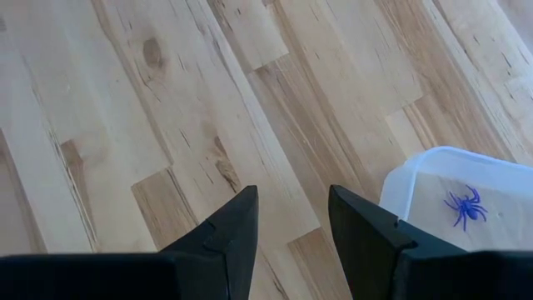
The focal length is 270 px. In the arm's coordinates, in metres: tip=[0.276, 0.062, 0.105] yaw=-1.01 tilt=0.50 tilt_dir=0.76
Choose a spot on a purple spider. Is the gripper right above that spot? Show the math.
Purple spider: at (469, 207)
Spot straight below the gripper: (299, 189)
Gap right in the picture ~ 0.135 m
Gap up in the picture ~ -0.014 m
Picture right, in the arm's axes = (cos(yaw), sin(yaw)) = (cos(-1.01), sin(-1.01)) = (0.532, -0.847)
Picture up, in the arm's axes = (-sin(yaw), cos(yaw)) = (0.847, 0.532)
Move = gap right * picture right + gap up * picture up = 0.135 * (0.532, -0.847) + (-0.014) * (0.847, 0.532) = (0.060, -0.122) m
New position = tip + move = (0.276, 0.062) + (0.060, -0.122) = (0.336, -0.060) m
Distance to move = sqrt(0.060**2 + (-0.122)**2) = 0.136 m
Lined up (within 0.02 m)? 0.136 >= 0.02, so no
